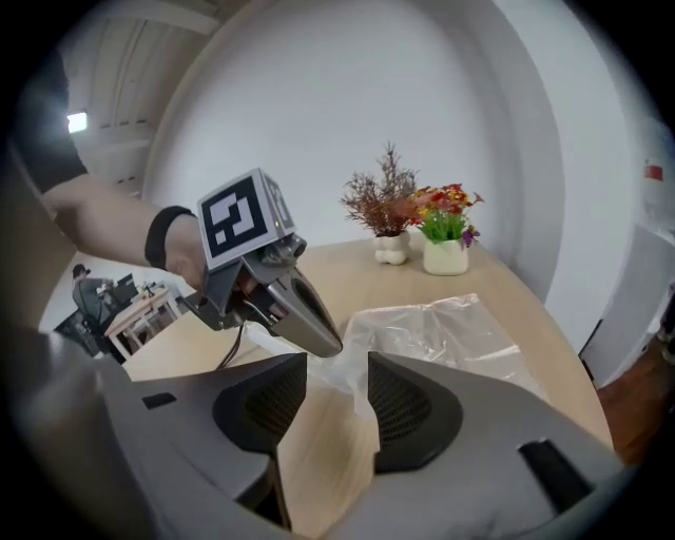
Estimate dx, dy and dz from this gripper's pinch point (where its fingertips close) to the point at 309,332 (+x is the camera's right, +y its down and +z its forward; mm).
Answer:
(-20, 1, 31)

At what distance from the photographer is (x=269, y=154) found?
724mm

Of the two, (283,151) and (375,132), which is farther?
(283,151)

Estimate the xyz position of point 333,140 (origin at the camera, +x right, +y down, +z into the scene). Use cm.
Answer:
(-2.5, -60.5, 60.8)

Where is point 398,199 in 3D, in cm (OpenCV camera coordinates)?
(13.0, -16.2, 32.4)

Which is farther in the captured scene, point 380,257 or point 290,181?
point 290,181

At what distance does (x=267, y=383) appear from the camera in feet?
0.193

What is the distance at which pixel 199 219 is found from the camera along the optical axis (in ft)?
0.339

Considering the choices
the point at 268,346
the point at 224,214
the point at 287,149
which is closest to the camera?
the point at 224,214

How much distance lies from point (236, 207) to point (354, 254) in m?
0.516

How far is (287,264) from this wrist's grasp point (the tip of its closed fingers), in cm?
9.7

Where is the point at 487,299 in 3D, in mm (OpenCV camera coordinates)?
(257, 45, 216)

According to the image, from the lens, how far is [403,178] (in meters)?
0.341

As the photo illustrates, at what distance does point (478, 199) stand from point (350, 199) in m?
0.280

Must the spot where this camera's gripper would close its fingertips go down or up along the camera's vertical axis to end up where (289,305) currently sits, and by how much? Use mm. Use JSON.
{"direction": "up", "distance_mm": 26}

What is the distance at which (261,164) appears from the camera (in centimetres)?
76.4

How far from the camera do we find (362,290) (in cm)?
35.7

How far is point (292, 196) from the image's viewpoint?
79.8cm

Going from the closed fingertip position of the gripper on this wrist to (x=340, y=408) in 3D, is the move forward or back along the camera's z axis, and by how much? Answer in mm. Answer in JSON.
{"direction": "forward", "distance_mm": 36}

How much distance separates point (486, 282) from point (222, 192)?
42.5cm

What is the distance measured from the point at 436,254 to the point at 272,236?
328 millimetres

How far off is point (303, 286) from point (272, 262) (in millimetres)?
62

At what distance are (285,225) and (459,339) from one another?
0.250 meters

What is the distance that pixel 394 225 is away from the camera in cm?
38.8

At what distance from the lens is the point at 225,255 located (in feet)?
0.340

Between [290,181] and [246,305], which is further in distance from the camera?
[290,181]

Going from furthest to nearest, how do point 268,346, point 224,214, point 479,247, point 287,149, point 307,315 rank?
point 287,149 > point 479,247 > point 268,346 > point 307,315 > point 224,214
